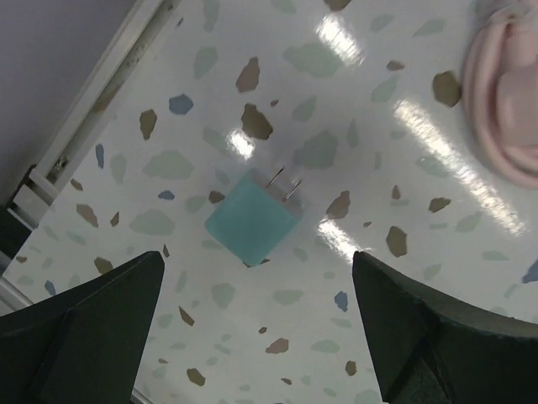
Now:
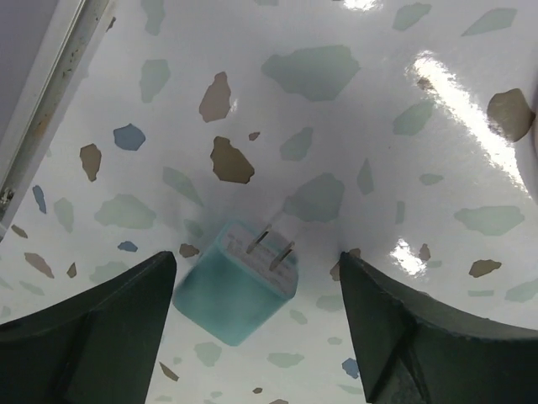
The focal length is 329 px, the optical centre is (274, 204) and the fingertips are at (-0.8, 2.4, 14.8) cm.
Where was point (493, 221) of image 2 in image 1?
[443, 167]
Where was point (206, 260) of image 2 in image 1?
[234, 192]
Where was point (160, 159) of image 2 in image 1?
[202, 121]
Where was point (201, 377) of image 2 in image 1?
[214, 320]
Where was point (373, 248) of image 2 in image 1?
[359, 190]
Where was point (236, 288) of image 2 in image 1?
[258, 211]
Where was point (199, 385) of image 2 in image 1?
[212, 328]
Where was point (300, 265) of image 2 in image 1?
[303, 207]
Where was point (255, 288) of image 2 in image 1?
[273, 210]
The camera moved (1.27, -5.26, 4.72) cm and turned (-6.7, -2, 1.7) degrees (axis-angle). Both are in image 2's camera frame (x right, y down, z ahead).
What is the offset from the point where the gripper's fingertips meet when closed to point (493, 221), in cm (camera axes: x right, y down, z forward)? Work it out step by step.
Same point in image 1: (443, 167)
Lens distortion: small
With the camera's turn undone = (443, 167) rotated by (6.7, 2, -1.7) degrees = (460, 121)
Shift in y = 121 - 221 = -100 px
Pixels from centre = 121 - 204 = -83 px
Depth = (focal length * move down - pixels from centre * move ahead) / shift = (329 * (-5.26) - (-83) * 4.72) / (-100) = (-1730.54 - (-391.76)) / (-100) = -1338.78 / (-100) = 13.4 cm
Right of the camera: about 9.1 cm
Down from the camera: about 0.7 cm
Offset = (right, down, depth) - fingertips = (9.1, 0.7, 13.4) - (-0.8, 2.4, 14.8) = (9.9, -1.7, -1.4) cm
Between the fingers? no
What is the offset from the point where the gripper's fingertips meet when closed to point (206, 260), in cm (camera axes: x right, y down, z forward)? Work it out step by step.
Same point in image 1: (234, 192)
Lens distortion: small
With the camera's turn undone = (234, 192) rotated by (6.7, 2, -1.7) degrees = (244, 154)
Shift in y = 154 - 260 = -106 px
Pixels from centre = 154 - 204 = -50 px
Depth = (focal length * move down - pixels from centre * move ahead) / shift = (329 * (-5.26) - (-50) * 4.72) / (-106) = (-1730.54 - (-236)) / (-106) = -1494.54 / (-106) = 14.1 cm
Right of the camera = (x - centre x) * depth / focal length = (206 - 274) * 14.1 / 329 = -2.9 cm
Down from the camera = (y - centre y) * depth / focal length = (260 - 204) * 14.1 / 329 = 2.4 cm
Offset = (right, down, depth) - fingertips = (-2.9, 2.4, 14.1) - (-0.8, 2.4, 14.8) = (-2.1, 0.0, -0.7) cm
Between the fingers? maybe
